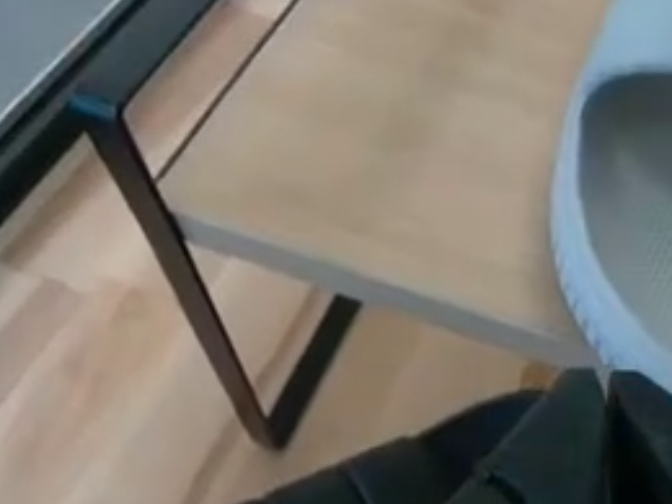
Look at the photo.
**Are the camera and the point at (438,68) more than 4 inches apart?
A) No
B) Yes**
B

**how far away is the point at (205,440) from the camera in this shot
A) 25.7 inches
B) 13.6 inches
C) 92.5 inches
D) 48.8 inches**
B

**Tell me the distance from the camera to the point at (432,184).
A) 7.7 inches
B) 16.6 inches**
A

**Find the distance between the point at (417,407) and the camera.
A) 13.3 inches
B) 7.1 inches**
A

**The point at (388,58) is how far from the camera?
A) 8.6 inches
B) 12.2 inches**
A

